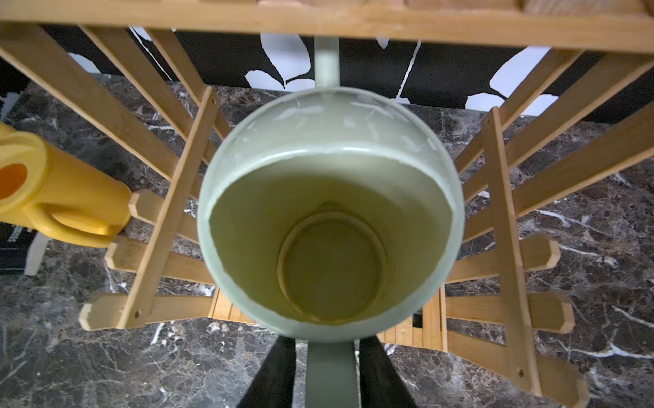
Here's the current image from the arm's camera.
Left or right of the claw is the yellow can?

Left.

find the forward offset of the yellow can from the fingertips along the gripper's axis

0.169 metres.

